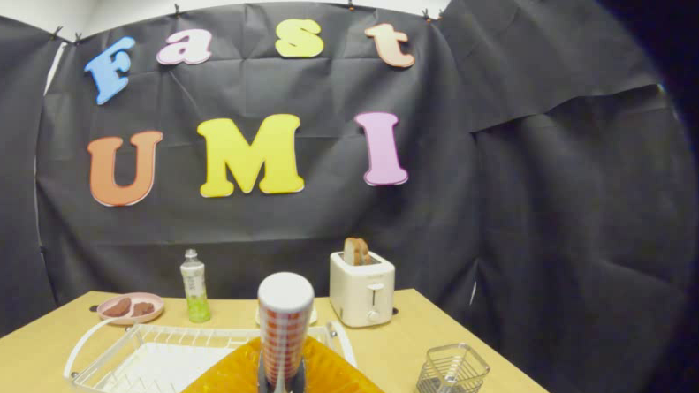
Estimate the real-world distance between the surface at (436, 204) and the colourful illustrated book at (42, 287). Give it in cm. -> no colourful illustrated book visible
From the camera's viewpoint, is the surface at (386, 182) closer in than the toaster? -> no
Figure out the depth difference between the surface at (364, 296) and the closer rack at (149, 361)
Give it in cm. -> 27.6
